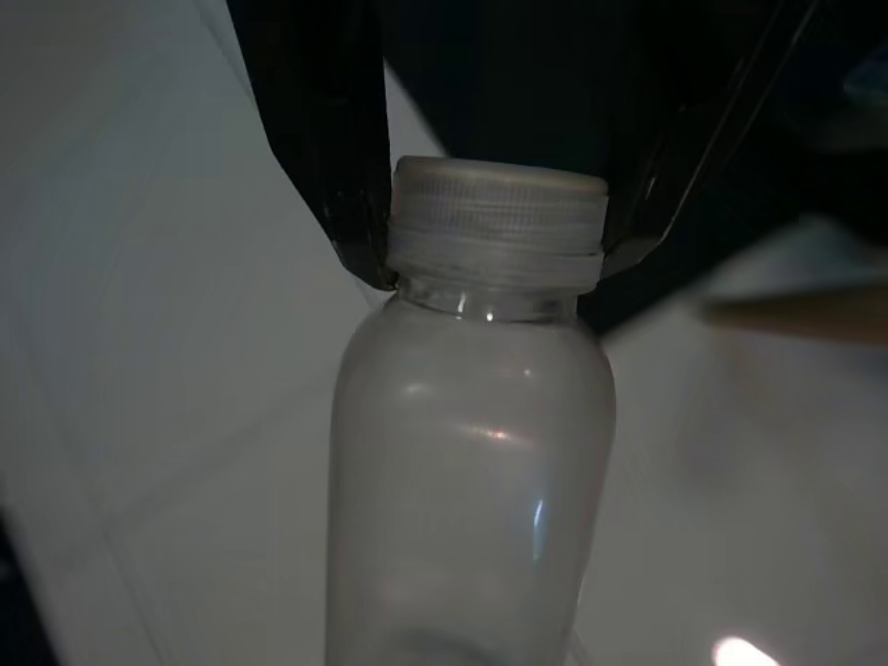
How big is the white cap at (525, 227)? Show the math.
Actual span ≈ 3.2 cm
Edges: (392, 215), (600, 235)
Apparent span = √((600 − 392)² + (235 − 215)²) = 209 px
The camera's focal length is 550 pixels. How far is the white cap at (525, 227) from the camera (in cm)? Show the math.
Distance from the camera = focal length × actual span ÷ apparent span = 550 × 3.2 ÷ 209 = 8.4 cm
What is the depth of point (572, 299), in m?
0.087
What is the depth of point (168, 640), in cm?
45.4
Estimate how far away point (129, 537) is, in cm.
47.1
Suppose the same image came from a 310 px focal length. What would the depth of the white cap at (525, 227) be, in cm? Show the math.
Distance from the camera = focal length × actual span ÷ apparent span = 310 × 3.2 ÷ 209 = 4.7 cm
